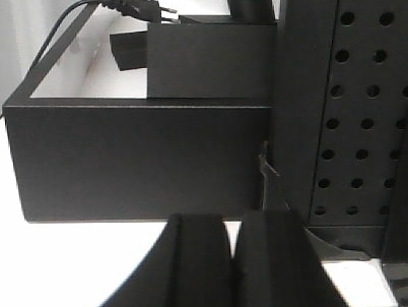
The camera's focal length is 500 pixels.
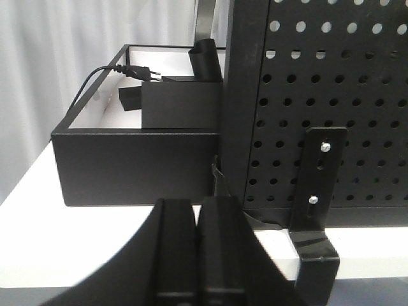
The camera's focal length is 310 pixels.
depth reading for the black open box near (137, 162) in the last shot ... 26cm
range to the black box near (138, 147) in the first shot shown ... 26cm
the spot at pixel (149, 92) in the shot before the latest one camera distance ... 26cm
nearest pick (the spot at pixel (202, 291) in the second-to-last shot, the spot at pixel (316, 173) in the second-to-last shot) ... The spot at pixel (202, 291) in the second-to-last shot
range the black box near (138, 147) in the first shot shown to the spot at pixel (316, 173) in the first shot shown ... 9cm
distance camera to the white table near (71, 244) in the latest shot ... 25cm
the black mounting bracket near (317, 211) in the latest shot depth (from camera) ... 25cm
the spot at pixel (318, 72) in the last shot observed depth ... 20cm
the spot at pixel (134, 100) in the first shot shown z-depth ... 26cm
